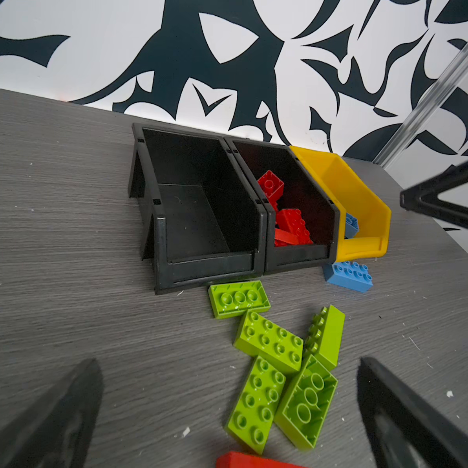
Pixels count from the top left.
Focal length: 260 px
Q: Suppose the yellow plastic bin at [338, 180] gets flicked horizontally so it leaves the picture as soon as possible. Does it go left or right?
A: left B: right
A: B
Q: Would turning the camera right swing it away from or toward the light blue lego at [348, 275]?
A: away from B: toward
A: B
